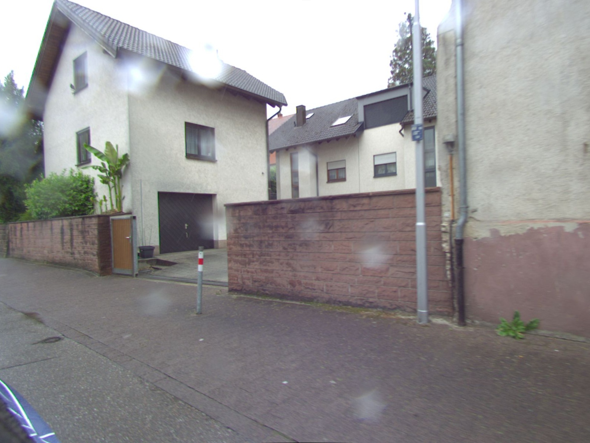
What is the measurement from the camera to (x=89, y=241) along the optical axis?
35.8ft

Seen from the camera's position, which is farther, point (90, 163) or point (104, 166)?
point (90, 163)

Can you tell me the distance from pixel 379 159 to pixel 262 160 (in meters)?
8.02

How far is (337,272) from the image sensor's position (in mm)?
5674

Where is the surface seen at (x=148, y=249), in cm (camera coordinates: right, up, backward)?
(-480, -88, -1226)

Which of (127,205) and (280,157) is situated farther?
(280,157)

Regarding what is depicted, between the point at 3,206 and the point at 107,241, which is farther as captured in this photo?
the point at 3,206

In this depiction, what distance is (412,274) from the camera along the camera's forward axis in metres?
4.95

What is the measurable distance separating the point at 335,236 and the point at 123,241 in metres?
7.04

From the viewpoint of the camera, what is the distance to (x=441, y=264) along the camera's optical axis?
475cm

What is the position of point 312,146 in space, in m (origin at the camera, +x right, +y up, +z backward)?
(1.15, 4.64, -23.48)

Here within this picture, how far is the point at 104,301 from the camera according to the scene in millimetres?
11917

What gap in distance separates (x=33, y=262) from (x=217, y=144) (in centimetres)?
812

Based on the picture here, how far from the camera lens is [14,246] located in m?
15.9

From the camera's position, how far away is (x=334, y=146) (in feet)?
76.4

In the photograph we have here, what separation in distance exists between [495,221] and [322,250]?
101 inches

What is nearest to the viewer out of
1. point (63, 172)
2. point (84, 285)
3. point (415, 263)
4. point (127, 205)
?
point (415, 263)

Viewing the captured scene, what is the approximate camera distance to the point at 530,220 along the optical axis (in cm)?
401

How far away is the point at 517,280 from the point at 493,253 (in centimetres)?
37

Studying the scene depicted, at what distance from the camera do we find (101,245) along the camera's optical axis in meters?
10.6

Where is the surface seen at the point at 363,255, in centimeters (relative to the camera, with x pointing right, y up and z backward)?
(103, -48, -544)

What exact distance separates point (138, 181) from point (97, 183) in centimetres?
250

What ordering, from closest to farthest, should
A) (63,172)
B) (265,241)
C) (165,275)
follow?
(265,241) < (165,275) < (63,172)
